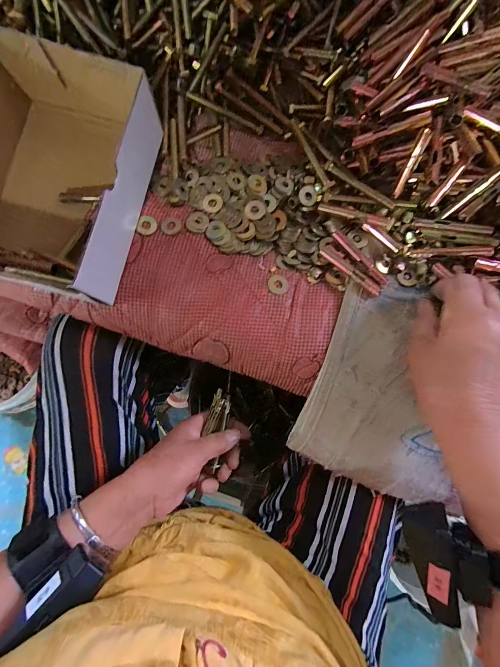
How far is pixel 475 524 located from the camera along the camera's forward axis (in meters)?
0.215

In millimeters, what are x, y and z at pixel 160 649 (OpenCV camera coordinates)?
(-49, 175, 176)

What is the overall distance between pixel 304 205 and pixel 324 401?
19.4 centimetres

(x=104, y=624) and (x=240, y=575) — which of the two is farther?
(x=240, y=575)

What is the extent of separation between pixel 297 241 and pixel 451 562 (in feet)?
0.893

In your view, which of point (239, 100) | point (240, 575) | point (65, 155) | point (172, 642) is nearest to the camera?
point (172, 642)

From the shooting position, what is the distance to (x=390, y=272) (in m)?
0.303

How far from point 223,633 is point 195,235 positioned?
30.4cm

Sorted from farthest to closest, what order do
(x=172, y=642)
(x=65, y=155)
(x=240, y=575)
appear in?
(x=65, y=155) → (x=240, y=575) → (x=172, y=642)

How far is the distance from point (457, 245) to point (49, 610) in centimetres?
41.8

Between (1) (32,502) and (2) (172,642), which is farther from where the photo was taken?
(1) (32,502)

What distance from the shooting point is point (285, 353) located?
0.294 meters

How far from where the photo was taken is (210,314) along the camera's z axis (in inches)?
11.48

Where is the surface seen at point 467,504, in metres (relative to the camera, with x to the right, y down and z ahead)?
(0.152, 0.119, 0.222)

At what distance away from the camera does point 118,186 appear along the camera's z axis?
0.808 ft

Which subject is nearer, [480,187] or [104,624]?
[104,624]

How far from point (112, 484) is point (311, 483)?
20.4 cm

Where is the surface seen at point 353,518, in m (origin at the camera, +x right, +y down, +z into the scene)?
(0.105, 0.187, 0.322)

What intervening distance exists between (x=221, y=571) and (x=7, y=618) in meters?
0.152

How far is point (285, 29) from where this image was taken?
33.6 centimetres

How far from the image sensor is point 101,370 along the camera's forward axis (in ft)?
1.091

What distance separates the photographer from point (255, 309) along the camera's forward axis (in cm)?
29.4

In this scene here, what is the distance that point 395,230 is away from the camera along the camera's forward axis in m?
0.304
